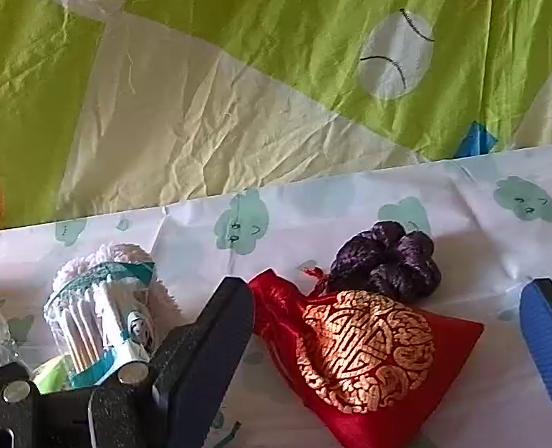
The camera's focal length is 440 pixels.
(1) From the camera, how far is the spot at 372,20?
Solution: 29.7 cm.
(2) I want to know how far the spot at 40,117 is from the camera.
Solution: 33.9 cm.
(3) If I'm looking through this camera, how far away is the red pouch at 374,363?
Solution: 17.4 cm.
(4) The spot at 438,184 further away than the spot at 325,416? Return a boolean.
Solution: True
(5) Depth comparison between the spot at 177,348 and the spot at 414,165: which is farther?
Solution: The spot at 414,165.
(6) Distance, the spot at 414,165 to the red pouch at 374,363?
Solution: 22.1 cm.
